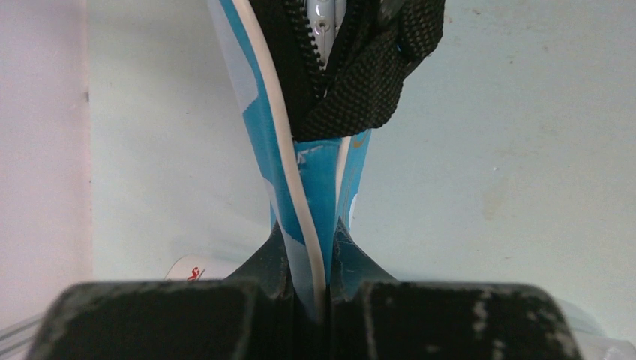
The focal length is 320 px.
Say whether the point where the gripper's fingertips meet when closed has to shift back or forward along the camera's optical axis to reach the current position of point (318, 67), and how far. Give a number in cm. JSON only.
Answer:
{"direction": "back", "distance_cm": 7.4}

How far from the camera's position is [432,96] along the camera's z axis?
0.804ft

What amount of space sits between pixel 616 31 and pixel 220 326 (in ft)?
0.871

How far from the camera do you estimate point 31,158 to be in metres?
0.457

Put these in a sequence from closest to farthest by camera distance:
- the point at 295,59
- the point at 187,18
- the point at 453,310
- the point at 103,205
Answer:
the point at 453,310 → the point at 295,59 → the point at 187,18 → the point at 103,205

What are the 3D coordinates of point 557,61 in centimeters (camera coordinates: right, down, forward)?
(15.3, -7.7, 20.5)

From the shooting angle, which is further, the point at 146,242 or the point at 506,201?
the point at 146,242

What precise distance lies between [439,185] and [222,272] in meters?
0.233

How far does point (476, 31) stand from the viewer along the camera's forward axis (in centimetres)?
22.4

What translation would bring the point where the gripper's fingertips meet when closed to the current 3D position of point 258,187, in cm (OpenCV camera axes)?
(-6.3, -1.0, 19.4)

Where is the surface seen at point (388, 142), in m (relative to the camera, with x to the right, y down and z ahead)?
(0.057, -0.032, 0.268)

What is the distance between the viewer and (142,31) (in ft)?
1.274

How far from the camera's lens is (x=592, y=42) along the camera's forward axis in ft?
0.643

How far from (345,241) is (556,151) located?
190mm

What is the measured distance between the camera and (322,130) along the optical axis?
7.7 centimetres

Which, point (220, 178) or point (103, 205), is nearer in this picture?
point (220, 178)

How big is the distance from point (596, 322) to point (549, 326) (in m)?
0.267

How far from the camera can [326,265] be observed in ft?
0.275

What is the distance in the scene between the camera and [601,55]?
19.5cm

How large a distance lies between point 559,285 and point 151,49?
0.468 meters

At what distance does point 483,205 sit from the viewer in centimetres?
24.2

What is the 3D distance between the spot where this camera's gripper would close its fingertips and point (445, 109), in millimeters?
152

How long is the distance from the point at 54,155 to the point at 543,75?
60.8cm

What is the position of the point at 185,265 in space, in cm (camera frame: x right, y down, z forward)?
(-14.8, 9.3, 35.3)

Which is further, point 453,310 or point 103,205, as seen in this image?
point 103,205

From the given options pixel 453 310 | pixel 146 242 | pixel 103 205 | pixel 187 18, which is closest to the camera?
pixel 453 310

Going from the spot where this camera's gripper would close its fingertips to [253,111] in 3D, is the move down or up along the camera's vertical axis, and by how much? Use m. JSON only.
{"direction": "up", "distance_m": 0.034}
